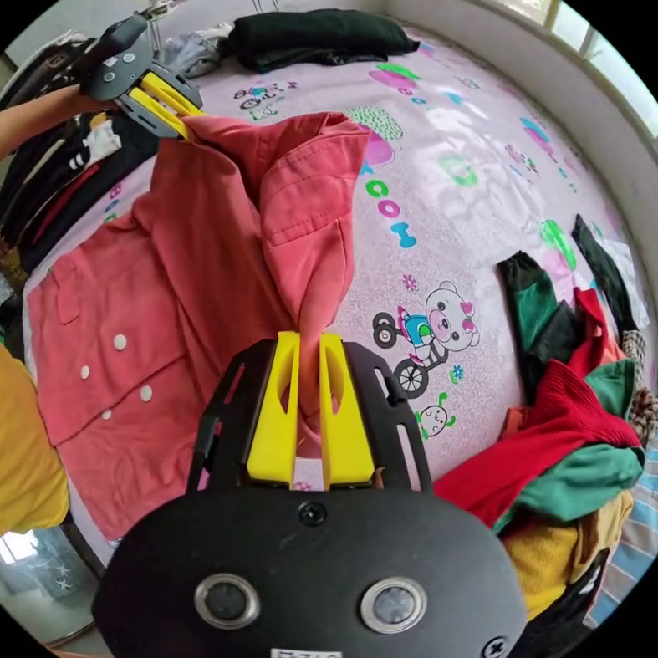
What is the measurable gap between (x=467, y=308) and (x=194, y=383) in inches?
17.50

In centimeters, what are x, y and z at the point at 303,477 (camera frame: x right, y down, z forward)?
(-3.4, 21.7, 30.2)

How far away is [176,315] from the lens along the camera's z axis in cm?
30.8

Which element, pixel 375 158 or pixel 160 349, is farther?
pixel 375 158

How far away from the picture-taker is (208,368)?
0.285 meters

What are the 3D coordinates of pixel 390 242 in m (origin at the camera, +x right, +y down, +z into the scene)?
(0.102, -0.139, 0.363)

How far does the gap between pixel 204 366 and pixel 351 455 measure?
11.06 inches

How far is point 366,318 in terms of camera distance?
1.121 feet

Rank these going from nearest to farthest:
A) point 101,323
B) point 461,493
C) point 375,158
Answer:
1. point 461,493
2. point 101,323
3. point 375,158

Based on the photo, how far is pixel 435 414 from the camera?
1.069ft

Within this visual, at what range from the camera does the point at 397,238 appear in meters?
0.365

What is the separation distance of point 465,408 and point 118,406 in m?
0.580

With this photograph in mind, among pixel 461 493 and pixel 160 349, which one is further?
pixel 160 349

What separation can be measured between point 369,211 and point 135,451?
57.6cm

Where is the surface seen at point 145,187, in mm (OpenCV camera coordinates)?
(-398, -318, 360)

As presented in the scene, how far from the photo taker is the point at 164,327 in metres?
0.305

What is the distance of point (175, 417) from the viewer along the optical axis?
0.956ft

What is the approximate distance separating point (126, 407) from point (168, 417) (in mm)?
93

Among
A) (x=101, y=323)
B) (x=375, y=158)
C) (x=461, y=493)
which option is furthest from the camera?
(x=375, y=158)

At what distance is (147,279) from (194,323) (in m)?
0.147

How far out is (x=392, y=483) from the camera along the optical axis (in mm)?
57

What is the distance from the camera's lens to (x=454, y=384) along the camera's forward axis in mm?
334

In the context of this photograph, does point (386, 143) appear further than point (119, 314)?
Yes
